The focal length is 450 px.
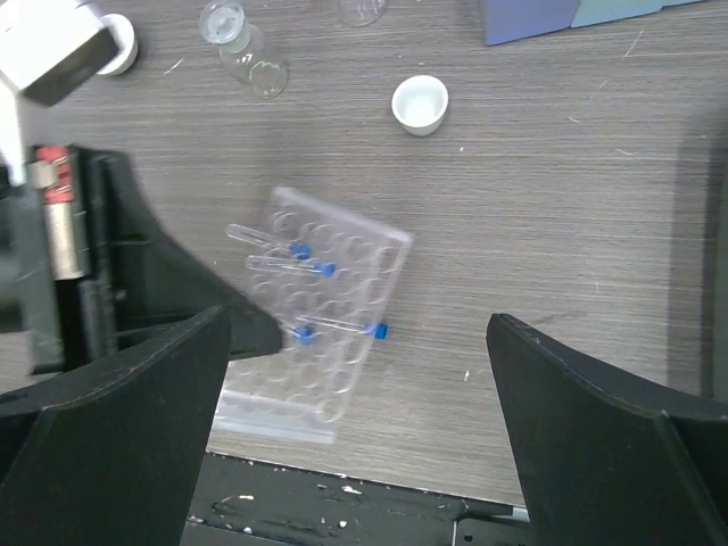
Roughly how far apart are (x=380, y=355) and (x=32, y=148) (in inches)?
11.14

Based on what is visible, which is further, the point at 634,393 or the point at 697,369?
the point at 697,369

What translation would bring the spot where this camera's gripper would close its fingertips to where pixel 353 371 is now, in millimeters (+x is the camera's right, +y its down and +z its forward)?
(-8, 67, 235)

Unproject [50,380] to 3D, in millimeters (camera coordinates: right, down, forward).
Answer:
(-63, 21, 88)

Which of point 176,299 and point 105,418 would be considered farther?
point 176,299

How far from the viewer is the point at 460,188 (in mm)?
385

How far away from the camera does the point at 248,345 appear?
0.226m

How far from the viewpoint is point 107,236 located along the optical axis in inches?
7.06

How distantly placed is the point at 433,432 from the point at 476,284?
127mm

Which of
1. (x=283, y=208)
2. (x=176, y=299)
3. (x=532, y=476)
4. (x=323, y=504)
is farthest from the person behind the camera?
(x=283, y=208)

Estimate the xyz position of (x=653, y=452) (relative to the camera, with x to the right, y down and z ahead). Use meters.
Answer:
(0.043, 0.027, 0.065)

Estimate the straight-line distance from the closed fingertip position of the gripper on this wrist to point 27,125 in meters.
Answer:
0.141

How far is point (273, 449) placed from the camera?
1.277 ft

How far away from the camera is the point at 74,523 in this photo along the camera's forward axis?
7.4 cm

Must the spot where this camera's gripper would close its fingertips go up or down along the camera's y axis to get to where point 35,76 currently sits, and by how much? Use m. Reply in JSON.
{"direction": "up", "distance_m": 0.089}

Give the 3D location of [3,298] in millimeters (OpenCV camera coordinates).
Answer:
(-137, 10, 167)

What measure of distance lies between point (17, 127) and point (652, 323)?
1.323 ft

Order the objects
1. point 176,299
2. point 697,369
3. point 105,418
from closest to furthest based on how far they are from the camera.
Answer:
point 105,418 < point 176,299 < point 697,369

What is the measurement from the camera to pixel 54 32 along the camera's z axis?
0.160 m

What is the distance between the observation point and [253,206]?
1.382ft

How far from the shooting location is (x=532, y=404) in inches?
4.39

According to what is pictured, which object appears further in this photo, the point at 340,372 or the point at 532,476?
the point at 340,372

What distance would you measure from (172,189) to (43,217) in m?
0.298

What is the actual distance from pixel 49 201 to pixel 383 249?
10.45 inches

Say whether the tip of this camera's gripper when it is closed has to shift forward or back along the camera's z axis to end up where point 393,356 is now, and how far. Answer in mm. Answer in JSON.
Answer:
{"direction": "forward", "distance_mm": 229}

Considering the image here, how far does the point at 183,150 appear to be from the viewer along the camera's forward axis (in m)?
0.444

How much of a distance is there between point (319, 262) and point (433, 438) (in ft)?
0.588
